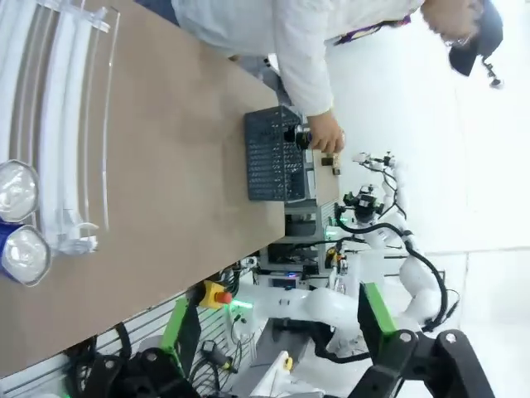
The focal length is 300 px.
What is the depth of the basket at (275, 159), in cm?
91.3
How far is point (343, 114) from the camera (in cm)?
418.2
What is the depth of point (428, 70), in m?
3.600
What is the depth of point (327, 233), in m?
2.708
